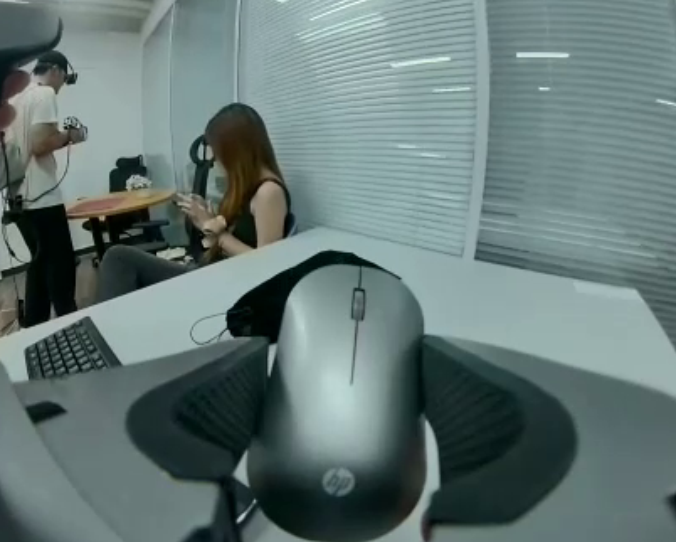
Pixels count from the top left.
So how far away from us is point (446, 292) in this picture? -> 525 millimeters.
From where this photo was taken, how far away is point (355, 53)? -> 607 millimeters.
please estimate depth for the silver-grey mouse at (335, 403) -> 82 millimeters.
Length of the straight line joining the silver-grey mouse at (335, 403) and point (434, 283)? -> 525 millimeters.
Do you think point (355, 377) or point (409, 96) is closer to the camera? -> Point (355, 377).
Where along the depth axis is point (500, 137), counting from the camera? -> 500 millimeters.
